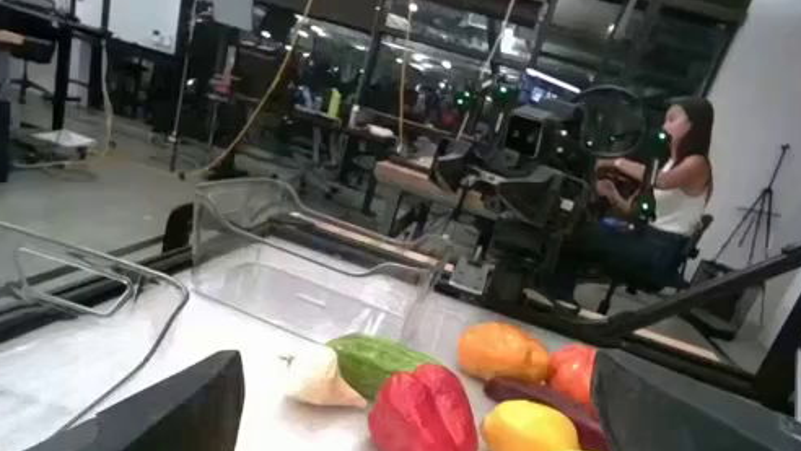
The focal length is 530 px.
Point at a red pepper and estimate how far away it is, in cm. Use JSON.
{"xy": [420, 417], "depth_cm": 35.4}
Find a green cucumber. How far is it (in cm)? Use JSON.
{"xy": [373, 355], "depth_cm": 44.2}
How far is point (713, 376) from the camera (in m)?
0.725
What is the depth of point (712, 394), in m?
0.082
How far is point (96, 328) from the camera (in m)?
0.437
